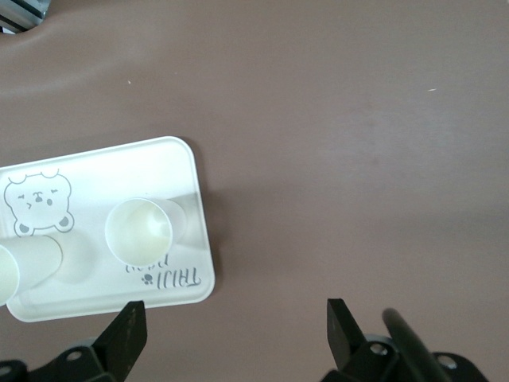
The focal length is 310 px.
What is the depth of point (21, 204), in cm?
43.2
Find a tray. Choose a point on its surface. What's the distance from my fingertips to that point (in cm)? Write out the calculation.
Where the fingertips would meet: pixel (236, 304), depth ≈ 16.4 cm
Tray: pixel (136, 172), depth ≈ 41.1 cm
Forward = object depth - fingertip depth = 41.1 - 16.4 = 24.7 cm
Right of the fingertips ≈ -15.0 cm
Down from the fingertips ≈ -8.7 cm
Total distance = √(forward² + right² + down²) = √(24.7² + (-15.0)² + (-8.7)²) = 30.2 cm
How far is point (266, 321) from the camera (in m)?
0.409
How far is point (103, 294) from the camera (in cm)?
42.8
